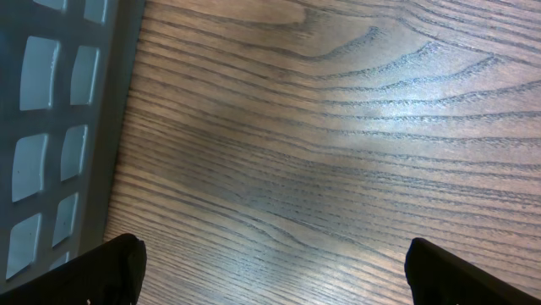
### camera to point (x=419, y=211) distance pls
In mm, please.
about 161 mm

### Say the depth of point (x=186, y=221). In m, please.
about 0.187 m

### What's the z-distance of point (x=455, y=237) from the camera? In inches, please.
about 6.3 in

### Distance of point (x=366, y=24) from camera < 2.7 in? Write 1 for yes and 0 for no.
0

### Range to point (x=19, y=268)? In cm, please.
about 11.5 cm

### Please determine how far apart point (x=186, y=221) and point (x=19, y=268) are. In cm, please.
about 8.7 cm

